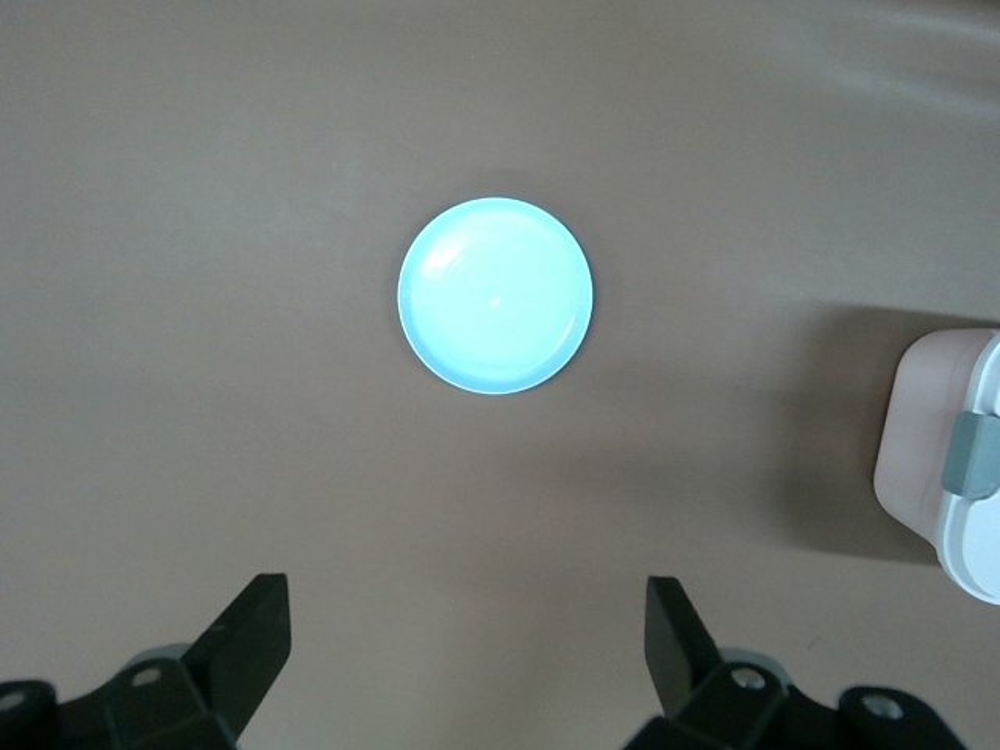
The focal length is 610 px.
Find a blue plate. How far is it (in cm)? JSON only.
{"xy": [494, 294], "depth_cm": 59.0}
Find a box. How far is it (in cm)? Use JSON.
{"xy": [939, 453], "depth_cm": 50.6}
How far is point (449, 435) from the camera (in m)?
0.615
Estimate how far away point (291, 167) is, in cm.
57.9
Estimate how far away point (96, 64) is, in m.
0.567
